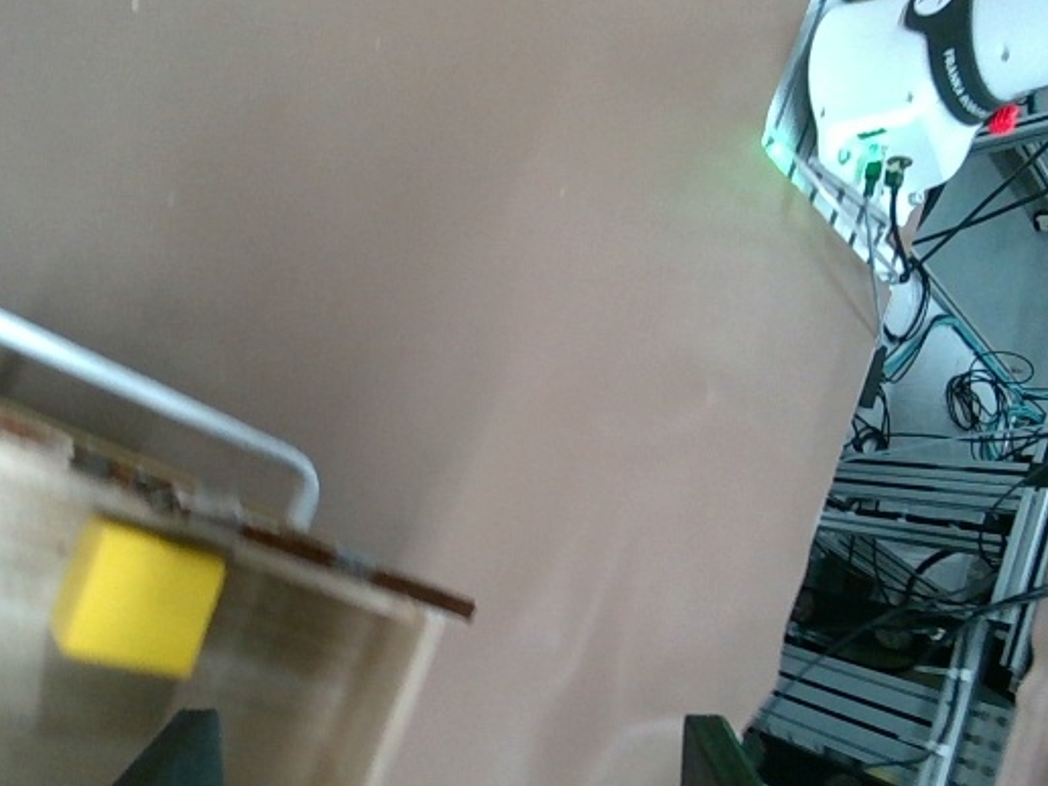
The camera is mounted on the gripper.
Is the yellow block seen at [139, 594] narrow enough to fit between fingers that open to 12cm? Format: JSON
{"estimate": true}
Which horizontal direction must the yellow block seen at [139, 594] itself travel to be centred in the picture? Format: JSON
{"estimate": "right"}
